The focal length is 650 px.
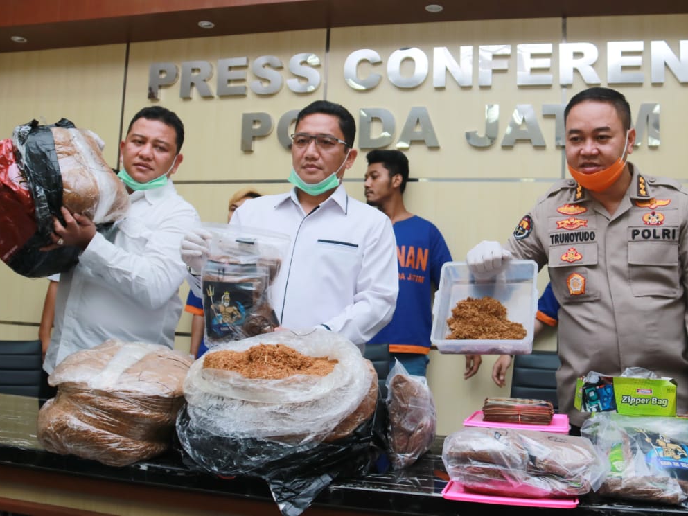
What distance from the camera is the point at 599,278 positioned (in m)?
1.88

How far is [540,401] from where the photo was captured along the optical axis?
155 cm

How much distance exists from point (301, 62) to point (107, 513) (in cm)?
316

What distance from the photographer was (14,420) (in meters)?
1.73

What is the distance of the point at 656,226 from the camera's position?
1.82m

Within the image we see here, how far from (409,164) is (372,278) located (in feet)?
6.69

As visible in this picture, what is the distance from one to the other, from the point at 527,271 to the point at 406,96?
7.58 feet

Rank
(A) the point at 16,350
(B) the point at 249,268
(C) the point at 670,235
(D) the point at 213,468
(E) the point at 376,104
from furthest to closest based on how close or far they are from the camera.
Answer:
(E) the point at 376,104 → (A) the point at 16,350 → (C) the point at 670,235 → (B) the point at 249,268 → (D) the point at 213,468

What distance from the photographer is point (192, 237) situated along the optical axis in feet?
5.14

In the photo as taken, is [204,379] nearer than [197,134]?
Yes

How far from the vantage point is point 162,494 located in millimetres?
1311

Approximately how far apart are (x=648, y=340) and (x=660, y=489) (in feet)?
2.55

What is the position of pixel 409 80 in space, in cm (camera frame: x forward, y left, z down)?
(381, -39, -105)

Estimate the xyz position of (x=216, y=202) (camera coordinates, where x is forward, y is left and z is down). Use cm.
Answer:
(411, 79, -35)

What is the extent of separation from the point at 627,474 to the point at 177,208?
4.83 feet

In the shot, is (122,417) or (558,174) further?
(558,174)

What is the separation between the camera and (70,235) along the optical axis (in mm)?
1595

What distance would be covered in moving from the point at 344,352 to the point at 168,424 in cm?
40

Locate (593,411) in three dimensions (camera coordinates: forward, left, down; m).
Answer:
(1.58, -0.62, 0.38)

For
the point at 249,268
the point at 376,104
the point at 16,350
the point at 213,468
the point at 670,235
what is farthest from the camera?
the point at 376,104

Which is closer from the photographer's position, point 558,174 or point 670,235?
point 670,235

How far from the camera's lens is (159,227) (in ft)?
6.46

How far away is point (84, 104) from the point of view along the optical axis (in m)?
4.44
